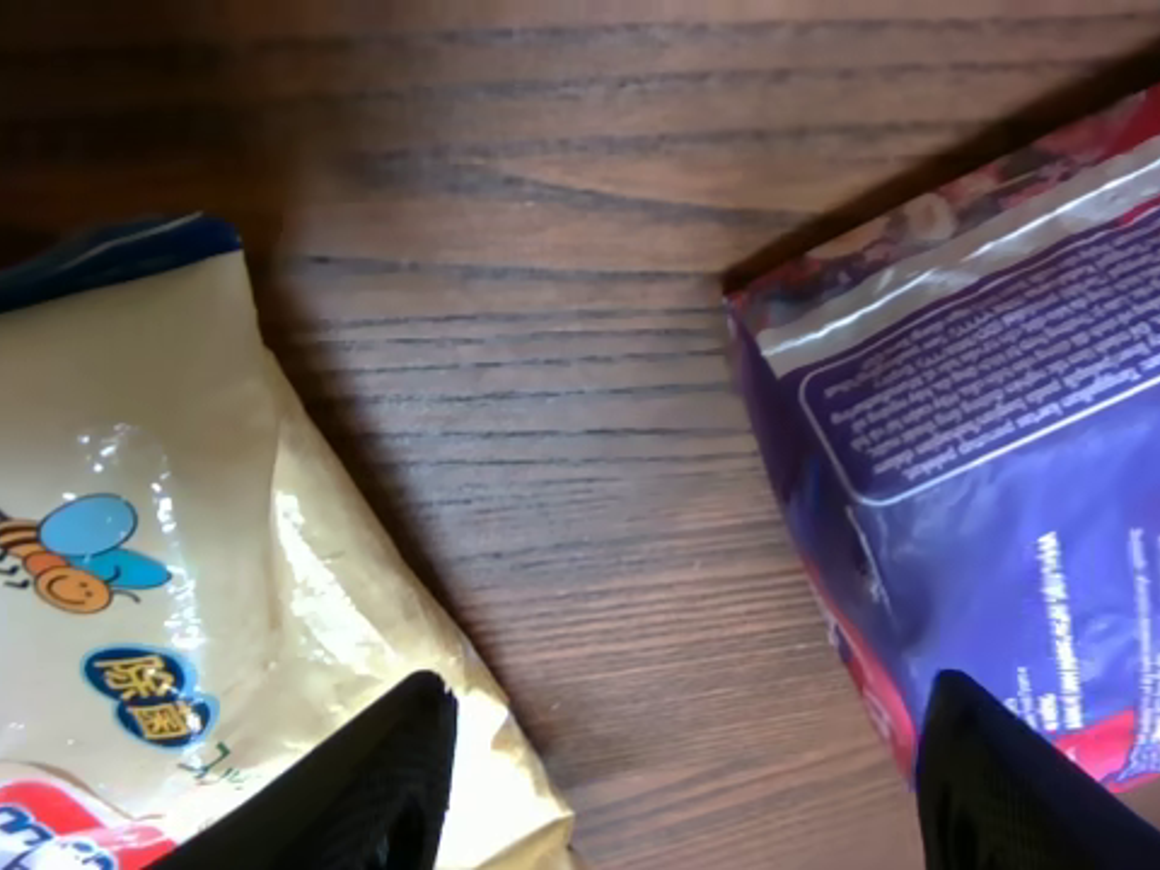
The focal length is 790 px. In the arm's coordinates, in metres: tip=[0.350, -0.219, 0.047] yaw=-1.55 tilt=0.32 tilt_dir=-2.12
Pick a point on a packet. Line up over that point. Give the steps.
Packet: at (1091, 375)
Going straight down, the gripper lands at: (584, 449)
Error right in the picture ≈ 0.056 m
Error up in the picture ≈ 0.035 m
Picture right, in the arm's axes = (cos(yaw), sin(yaw)) = (cos(-1.55), sin(-1.55)) = (0.021, -1.000)
Picture up, in the arm's axes = (-sin(yaw), cos(yaw)) = (1.000, 0.021)
Move = error right × picture right + error up × picture up = 0.056 × (0.021, -1.000) + 0.035 × (1.000, 0.021) = (0.036, -0.055) m
Target = tip + move = (0.350, -0.219) + (0.036, -0.055) = (0.386, -0.274) m
Length of the move = √(0.036² + (-0.055)²) = 0.066 m
Lined up to begin with (within 0.02 m)? 0.066 ≥ 0.02, so no
